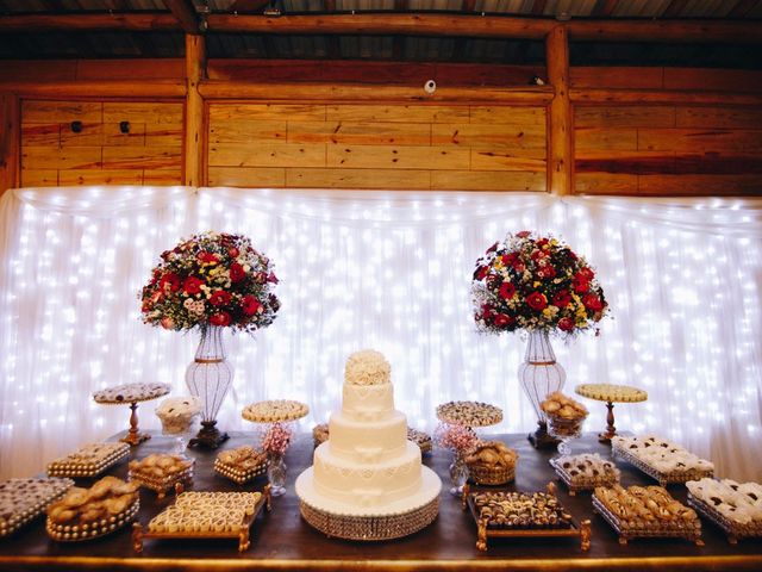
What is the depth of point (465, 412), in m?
2.363
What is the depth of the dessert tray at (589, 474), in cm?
201.0
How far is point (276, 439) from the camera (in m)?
1.947
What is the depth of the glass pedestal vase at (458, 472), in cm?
200.6
